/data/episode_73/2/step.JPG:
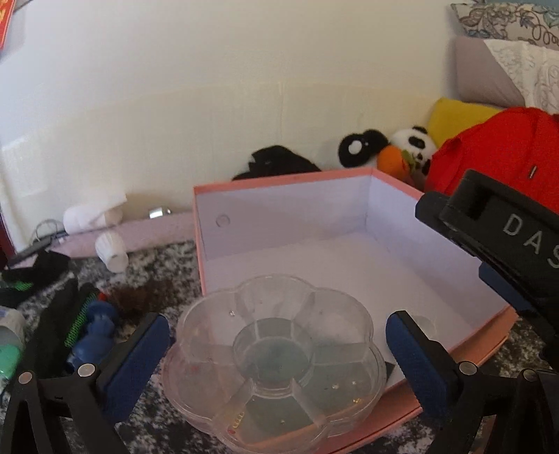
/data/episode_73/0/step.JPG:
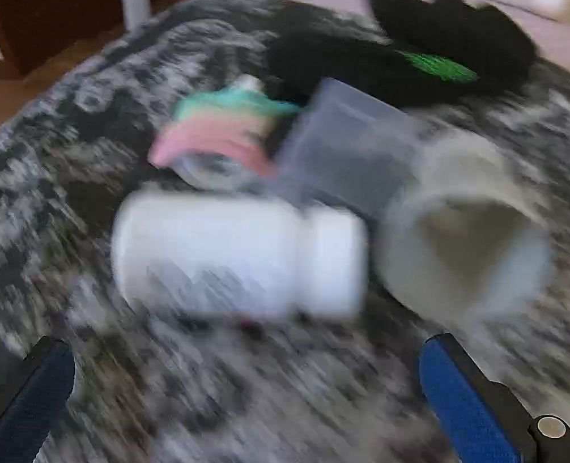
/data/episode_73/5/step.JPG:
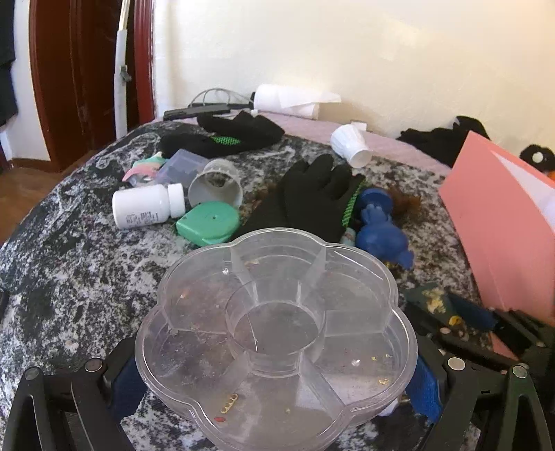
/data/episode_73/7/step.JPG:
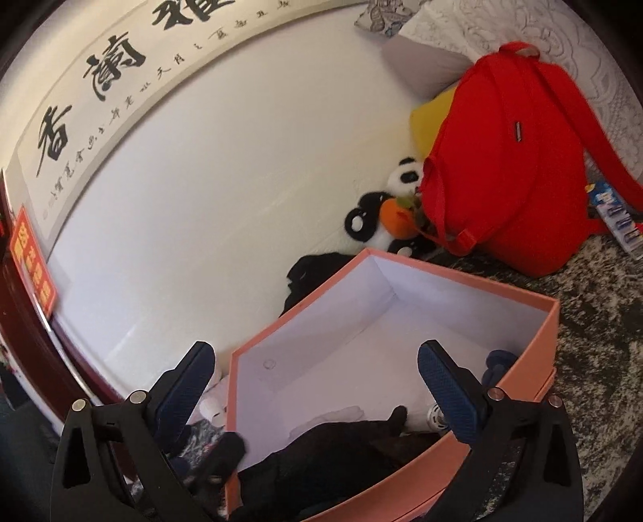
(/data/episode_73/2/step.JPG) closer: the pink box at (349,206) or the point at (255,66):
The pink box at (349,206)
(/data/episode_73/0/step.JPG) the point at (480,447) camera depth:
6.9 cm
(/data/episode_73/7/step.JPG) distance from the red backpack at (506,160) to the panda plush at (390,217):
28.4 cm
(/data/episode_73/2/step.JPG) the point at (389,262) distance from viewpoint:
37.0 cm
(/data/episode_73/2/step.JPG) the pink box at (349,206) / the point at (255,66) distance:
44.2 cm
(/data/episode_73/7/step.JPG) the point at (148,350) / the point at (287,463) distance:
78.7 cm
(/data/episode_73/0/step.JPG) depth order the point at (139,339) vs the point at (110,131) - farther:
The point at (110,131)
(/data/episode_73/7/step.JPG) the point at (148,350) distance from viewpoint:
70.6 cm
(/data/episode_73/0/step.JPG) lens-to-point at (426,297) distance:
14.7 cm
